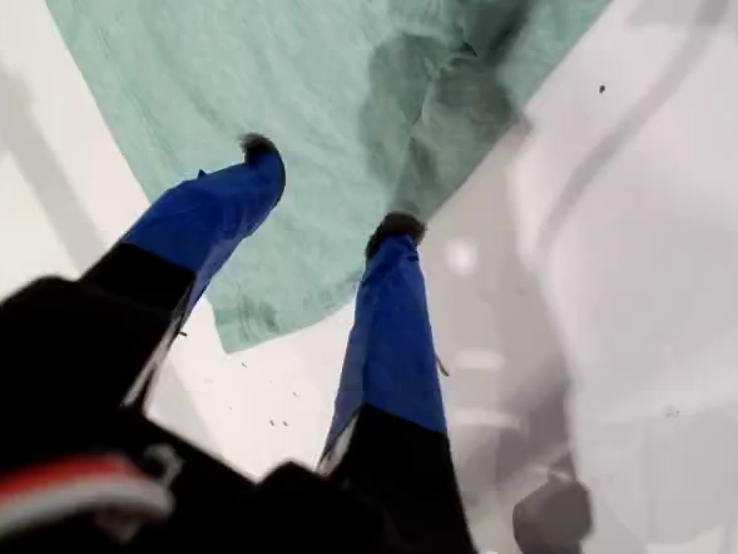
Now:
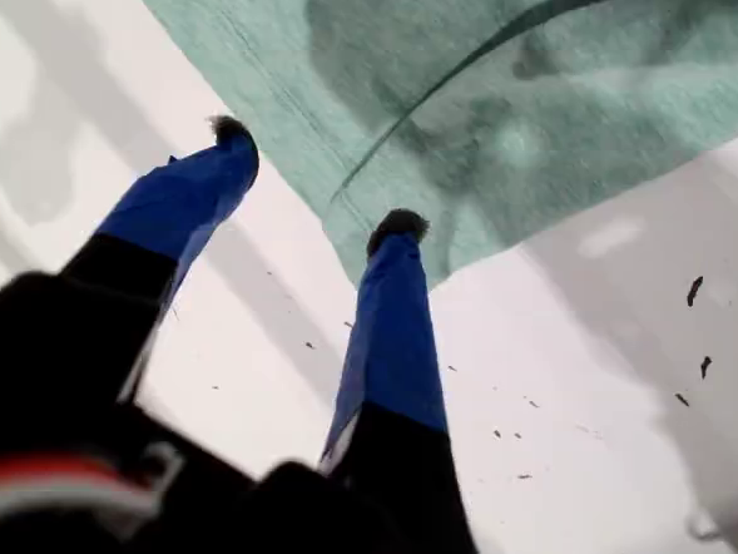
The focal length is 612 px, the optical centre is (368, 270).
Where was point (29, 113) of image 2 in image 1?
out of view
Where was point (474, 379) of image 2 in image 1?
[258, 351]
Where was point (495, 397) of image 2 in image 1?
[272, 367]
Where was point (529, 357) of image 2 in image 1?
[294, 332]
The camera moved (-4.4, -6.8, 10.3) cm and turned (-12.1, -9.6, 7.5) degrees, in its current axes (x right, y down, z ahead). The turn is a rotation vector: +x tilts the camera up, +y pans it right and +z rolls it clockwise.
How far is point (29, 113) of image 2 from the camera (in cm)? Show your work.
Match in image 1: out of view, so can't triangulate
Estimated depth: about 26.9 cm
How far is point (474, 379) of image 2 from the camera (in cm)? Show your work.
Match in image 1: (258, 351)
Lens distortion: small
Without the rotation = (258, 351) rotated by (12.1, 9.6, -7.5) degrees = (365, 228)
Shift in y = 228 - 379 = -151 px
Pixels from centre = 228 - 270 = -42 px
Depth = (focal length * move down - pixels from centre * move ahead) / shift = (612 * (-6.8) - (-42) * 10.3) / (-151) = (-4161.6 - (-432.6)) / (-151) = -3729 / (-151) = 24.7 cm
